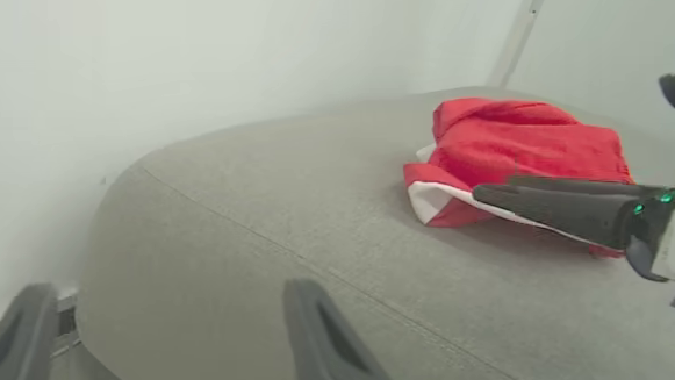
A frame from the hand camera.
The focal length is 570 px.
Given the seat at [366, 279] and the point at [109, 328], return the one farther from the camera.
The point at [109, 328]
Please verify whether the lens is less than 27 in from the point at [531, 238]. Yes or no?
Yes
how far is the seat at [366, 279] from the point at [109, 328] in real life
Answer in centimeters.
Around 28.0 cm
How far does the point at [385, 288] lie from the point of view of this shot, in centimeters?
Around 43.6 cm
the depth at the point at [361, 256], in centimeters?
Around 45.6 cm
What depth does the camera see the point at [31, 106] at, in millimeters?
Around 564 mm
